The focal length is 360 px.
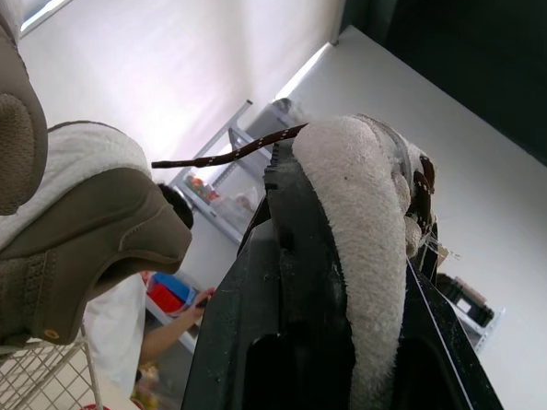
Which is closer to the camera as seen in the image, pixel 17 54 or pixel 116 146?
pixel 17 54

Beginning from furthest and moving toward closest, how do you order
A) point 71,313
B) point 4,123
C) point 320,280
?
point 71,313 → point 4,123 → point 320,280

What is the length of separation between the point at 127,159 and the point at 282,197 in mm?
190

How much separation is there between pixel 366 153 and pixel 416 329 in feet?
0.108

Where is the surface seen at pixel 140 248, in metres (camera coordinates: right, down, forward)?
(-0.078, 0.025, 0.214)

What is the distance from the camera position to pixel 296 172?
0.251 feet

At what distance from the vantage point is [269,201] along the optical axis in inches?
2.84

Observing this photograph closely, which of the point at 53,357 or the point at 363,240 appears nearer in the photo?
the point at 363,240

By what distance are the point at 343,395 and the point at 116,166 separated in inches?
8.22

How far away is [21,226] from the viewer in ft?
0.657

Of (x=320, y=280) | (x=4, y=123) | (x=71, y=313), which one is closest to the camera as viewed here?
(x=320, y=280)

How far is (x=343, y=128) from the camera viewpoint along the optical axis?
0.077 m

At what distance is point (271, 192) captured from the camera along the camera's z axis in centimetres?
7.4

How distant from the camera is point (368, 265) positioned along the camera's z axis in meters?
0.059

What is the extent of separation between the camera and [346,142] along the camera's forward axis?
0.073m

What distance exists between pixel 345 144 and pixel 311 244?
0.075ft

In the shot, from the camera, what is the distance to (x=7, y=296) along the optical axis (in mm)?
187

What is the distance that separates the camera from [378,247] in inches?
2.36

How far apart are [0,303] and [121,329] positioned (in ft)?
3.070

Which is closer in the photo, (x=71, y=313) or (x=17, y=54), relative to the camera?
(x=17, y=54)

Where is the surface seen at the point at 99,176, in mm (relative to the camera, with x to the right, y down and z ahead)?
(-105, -17, 220)

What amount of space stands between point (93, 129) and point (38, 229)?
70mm

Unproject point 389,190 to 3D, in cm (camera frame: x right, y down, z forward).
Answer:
(2.1, -0.3, 6.7)
